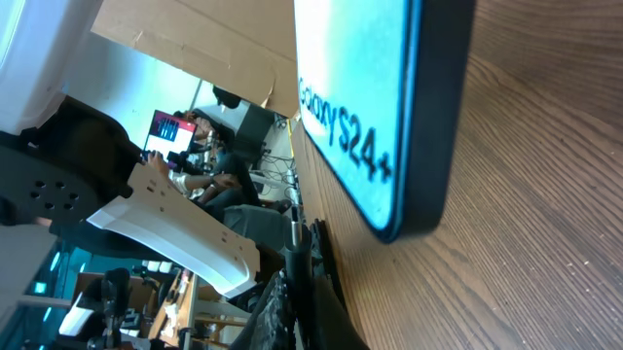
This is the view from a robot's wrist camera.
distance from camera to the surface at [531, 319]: 25 cm
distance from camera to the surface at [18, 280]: 299 cm
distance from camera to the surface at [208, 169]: 224 cm
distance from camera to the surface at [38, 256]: 310 cm
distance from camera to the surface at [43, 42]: 22 cm
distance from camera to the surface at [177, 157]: 231 cm
